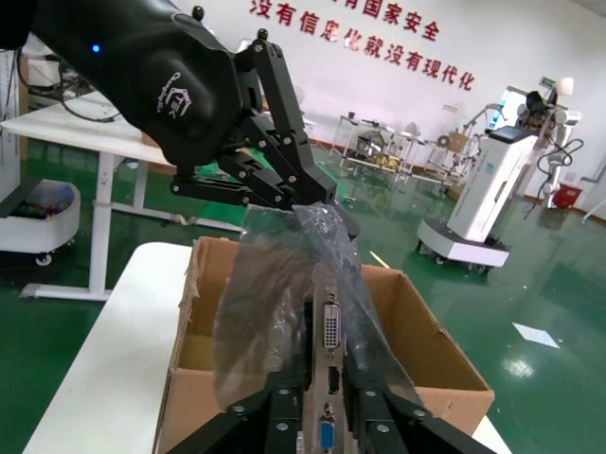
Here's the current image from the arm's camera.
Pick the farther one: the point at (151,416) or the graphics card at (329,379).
The point at (151,416), it's more distant.
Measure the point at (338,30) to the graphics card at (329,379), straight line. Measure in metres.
About 6.255 metres.
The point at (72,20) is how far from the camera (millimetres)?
200 millimetres from the camera.
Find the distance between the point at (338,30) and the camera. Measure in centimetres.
The camera is 557.4 centimetres from the point at (338,30).
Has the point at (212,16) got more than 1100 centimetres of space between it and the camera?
No
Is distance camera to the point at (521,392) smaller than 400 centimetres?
Yes
